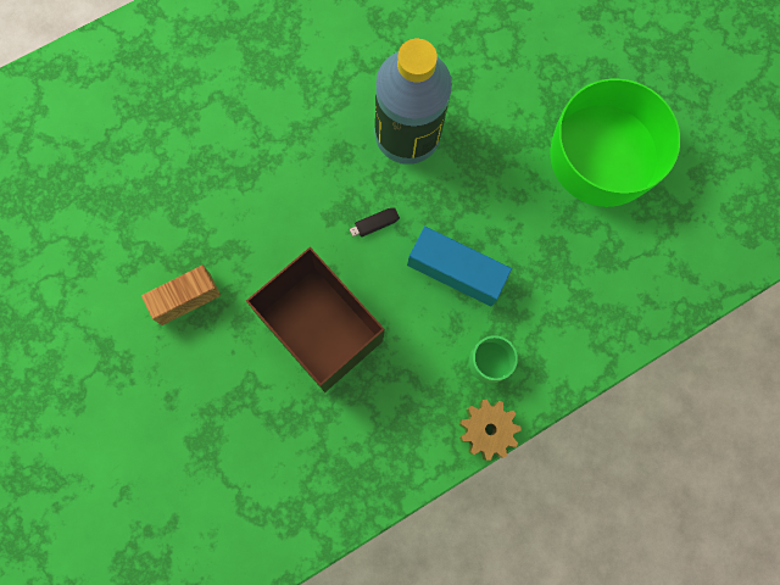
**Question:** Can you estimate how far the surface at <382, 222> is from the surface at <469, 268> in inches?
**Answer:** 4 in

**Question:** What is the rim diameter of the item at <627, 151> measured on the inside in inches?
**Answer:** 4 in

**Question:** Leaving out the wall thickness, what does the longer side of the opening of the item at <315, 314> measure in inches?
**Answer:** 4 in

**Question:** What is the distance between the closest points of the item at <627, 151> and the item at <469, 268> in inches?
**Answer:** 4 in

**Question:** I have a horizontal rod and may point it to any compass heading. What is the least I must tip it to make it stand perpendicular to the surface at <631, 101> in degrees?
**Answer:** 5 deg

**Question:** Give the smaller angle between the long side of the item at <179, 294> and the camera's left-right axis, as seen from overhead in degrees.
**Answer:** 28 deg

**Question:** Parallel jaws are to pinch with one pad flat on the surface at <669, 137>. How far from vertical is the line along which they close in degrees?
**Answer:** 87 deg

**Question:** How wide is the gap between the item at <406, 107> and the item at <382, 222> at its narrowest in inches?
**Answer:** 2 in

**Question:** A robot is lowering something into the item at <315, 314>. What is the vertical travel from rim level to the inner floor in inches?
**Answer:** 3 in

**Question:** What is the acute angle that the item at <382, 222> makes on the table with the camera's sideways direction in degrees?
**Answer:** 25 deg

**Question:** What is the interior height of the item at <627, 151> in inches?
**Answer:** 2 in

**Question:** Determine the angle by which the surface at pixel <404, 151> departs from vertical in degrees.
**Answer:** 0 deg

